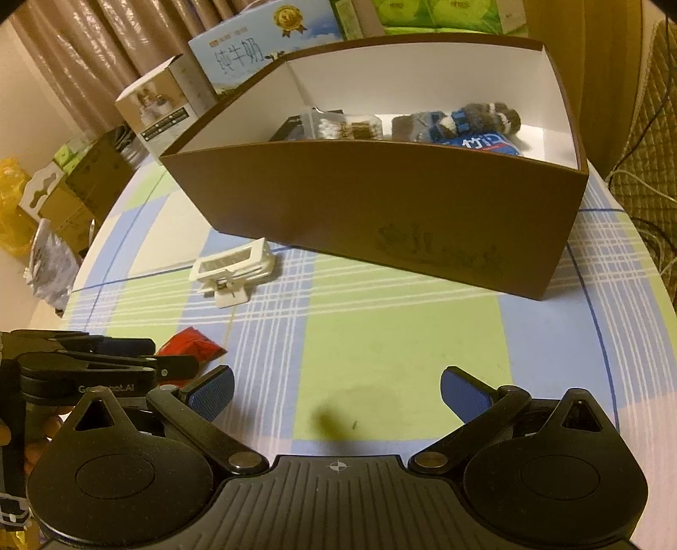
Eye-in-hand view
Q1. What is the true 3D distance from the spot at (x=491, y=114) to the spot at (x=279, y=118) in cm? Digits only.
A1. 27.2

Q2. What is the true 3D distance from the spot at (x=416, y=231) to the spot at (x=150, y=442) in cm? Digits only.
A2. 18.6

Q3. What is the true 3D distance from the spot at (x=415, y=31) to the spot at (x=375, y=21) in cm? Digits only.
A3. 15.3

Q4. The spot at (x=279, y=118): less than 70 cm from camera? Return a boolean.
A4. true

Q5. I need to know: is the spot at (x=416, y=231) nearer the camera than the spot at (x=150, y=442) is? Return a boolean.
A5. false

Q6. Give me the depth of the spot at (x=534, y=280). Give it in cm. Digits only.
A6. 18.1

